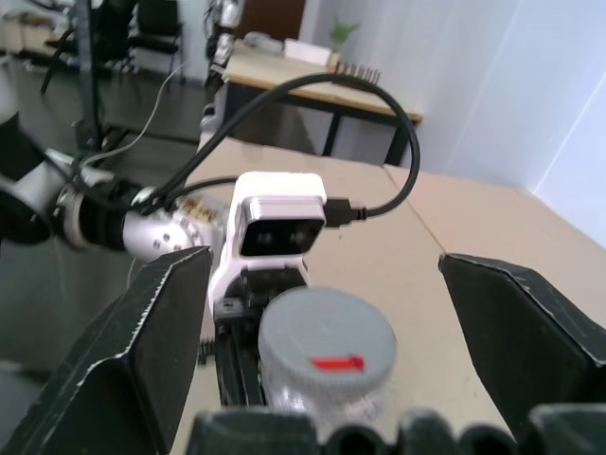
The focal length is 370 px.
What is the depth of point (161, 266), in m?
0.077
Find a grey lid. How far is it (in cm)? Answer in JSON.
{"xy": [310, 326], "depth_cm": 14.6}
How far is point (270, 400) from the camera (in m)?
0.146
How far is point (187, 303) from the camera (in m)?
0.082
